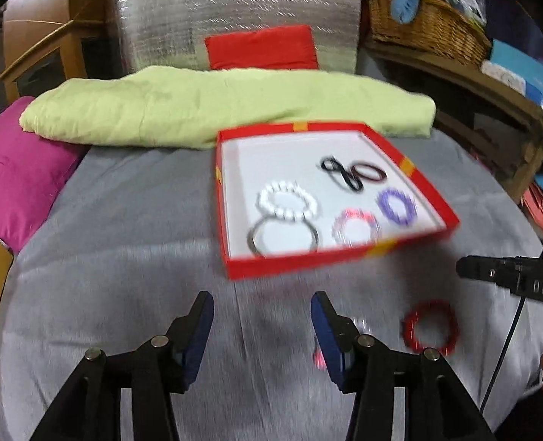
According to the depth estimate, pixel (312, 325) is 16.4 centimeters from the camera.
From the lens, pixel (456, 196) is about 29.6 centimeters away.
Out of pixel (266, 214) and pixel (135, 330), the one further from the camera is pixel (266, 214).
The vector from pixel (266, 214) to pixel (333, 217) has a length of 7.2 centimeters.
